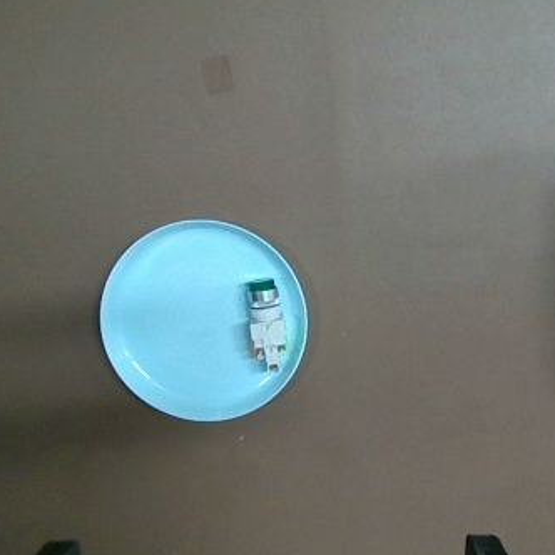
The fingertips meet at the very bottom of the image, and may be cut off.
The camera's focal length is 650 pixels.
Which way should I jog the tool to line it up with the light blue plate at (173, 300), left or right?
left
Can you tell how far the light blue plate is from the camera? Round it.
59 centimetres
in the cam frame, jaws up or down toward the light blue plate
up
